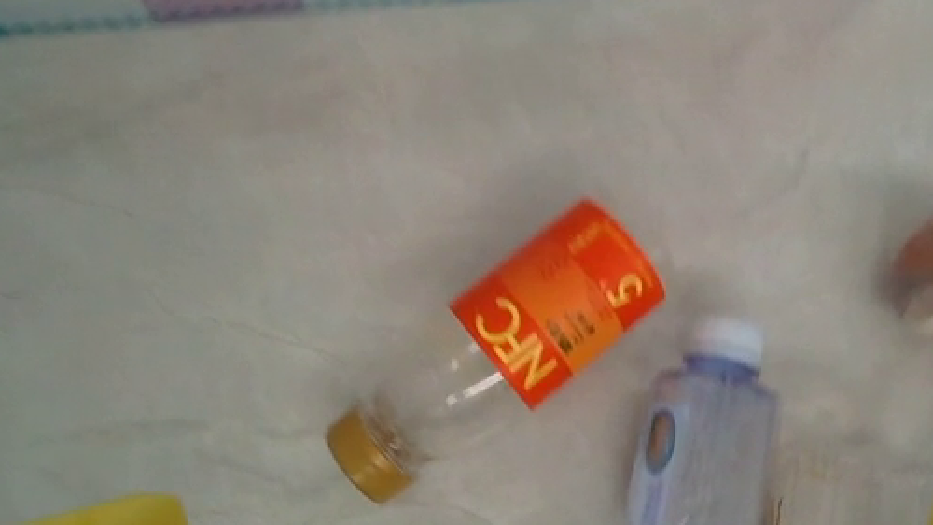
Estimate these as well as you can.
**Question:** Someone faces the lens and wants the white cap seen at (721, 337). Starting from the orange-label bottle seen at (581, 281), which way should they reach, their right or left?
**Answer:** left

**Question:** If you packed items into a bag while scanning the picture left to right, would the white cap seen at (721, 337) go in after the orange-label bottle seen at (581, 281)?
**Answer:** yes

